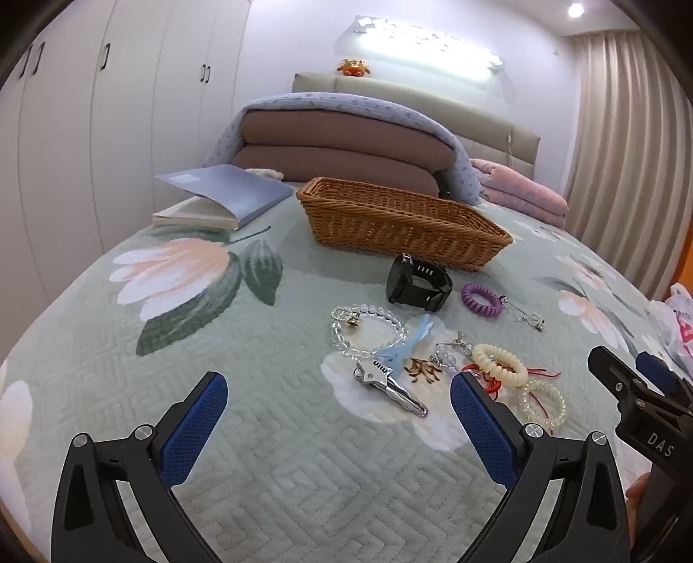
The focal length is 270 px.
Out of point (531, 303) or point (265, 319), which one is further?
point (531, 303)

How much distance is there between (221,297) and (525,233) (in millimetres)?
864

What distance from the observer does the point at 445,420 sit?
0.147 meters

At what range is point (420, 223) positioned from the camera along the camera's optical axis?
0.281 m

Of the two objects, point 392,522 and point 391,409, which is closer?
point 392,522

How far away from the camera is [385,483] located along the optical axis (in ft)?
0.365

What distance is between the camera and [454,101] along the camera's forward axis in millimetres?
1369

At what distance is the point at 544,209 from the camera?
1139 mm

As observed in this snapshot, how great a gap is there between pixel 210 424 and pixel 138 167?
135.7 centimetres

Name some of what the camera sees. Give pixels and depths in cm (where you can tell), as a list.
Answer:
- purple coil band (481, 299)
- blue book (221, 199): 35.0 cm
- clear bead bracelet (368, 329)
- black watch (418, 282)
- blue strap (398, 354): 17.6 cm
- cream coil bracelet (500, 364)

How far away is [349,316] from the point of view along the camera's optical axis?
21.8 cm

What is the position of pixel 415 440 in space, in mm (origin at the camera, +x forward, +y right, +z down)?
(134, 42, 83)

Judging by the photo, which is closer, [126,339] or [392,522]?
[392,522]

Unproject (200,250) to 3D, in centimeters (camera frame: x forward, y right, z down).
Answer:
(28.8, -17.0, -5.6)

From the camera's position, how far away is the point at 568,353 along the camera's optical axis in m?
0.211

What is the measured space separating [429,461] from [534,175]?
7.548 ft

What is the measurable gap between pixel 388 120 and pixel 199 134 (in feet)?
4.328

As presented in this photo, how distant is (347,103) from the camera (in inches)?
23.39
